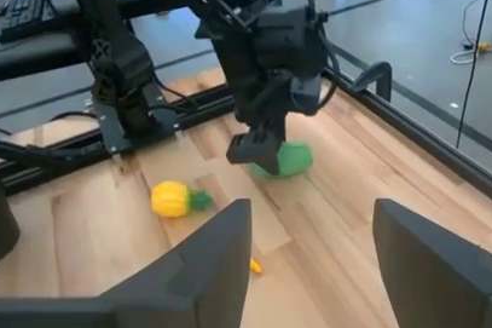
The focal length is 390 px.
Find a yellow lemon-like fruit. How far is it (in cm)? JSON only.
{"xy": [169, 200], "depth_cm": 51.5}
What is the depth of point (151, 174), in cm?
60.9
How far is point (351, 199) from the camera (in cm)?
53.4
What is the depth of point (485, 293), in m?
0.059
